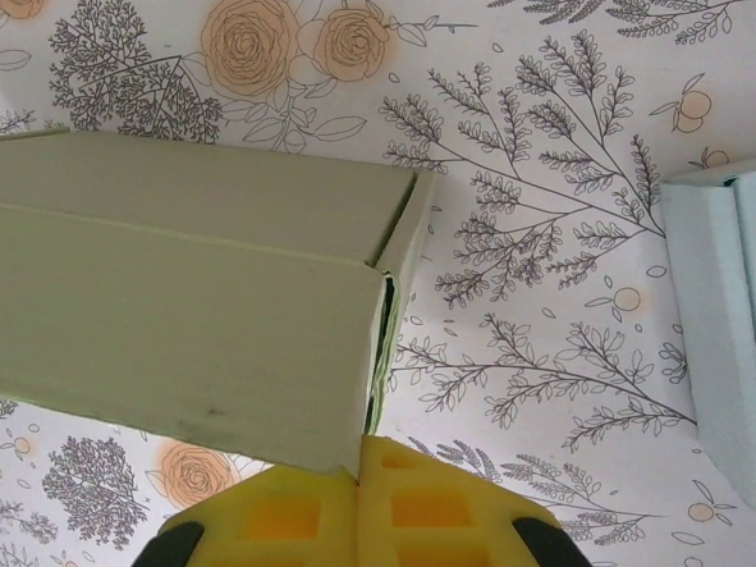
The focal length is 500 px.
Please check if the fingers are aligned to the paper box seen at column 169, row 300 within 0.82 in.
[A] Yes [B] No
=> B
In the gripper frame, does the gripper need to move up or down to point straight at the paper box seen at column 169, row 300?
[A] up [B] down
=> A
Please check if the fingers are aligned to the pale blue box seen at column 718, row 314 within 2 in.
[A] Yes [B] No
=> B
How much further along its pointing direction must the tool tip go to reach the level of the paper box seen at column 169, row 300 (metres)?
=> 0.012 m
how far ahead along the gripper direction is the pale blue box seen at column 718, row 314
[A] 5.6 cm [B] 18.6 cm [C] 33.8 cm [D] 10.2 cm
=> A
